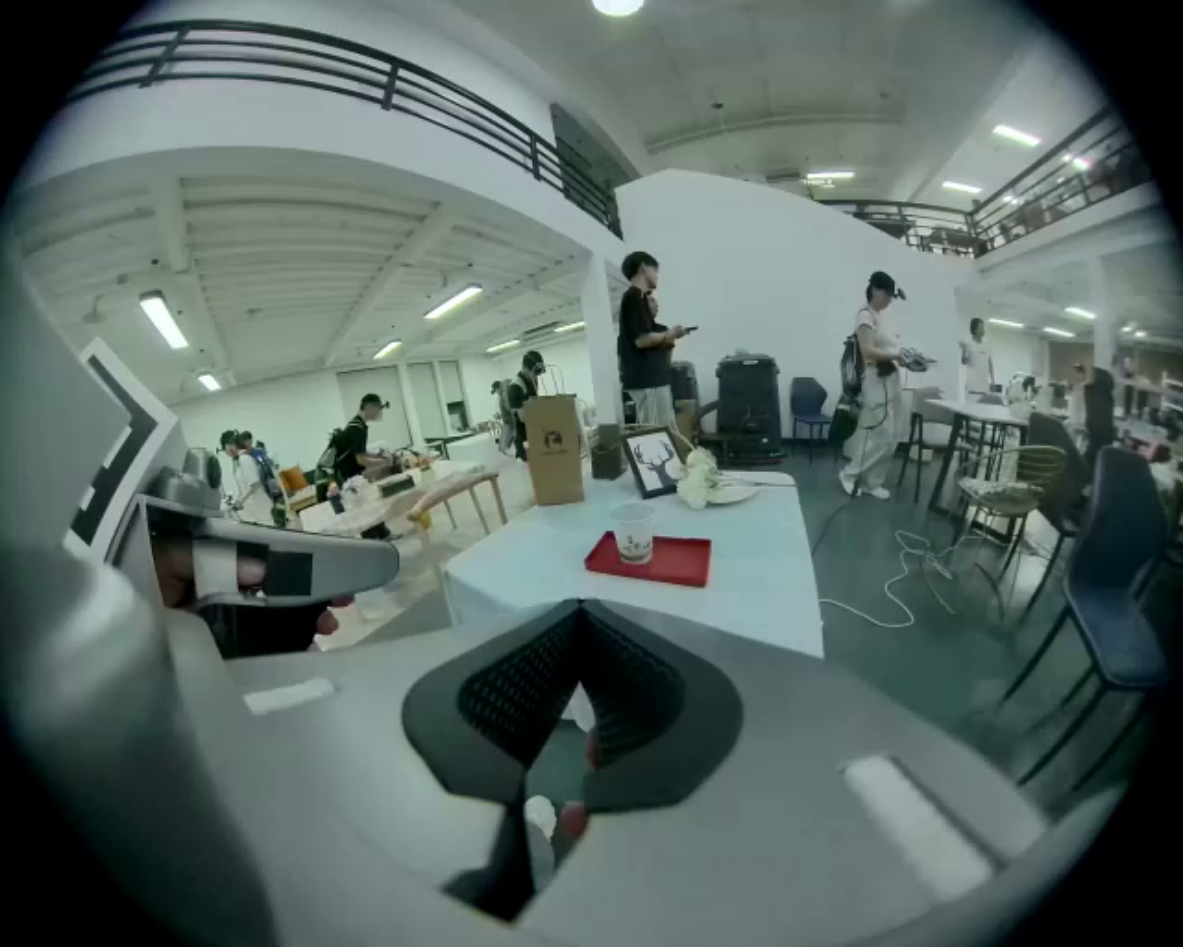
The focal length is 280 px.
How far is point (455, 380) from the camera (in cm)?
510.6
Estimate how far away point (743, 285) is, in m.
2.444
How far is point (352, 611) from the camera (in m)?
1.515
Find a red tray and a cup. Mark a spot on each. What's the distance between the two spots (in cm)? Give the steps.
Red tray: pixel (679, 561), depth ≈ 42.9 cm
Cup: pixel (634, 553), depth ≈ 42.8 cm
Offset across the image ≈ 7.5 cm
Depth offset = 42.9 - 42.8 = 0.1 cm
Straight-line distance = √(offset across the image² + depth offset²) = √(7.5² + 0.1²) = 7.5 cm
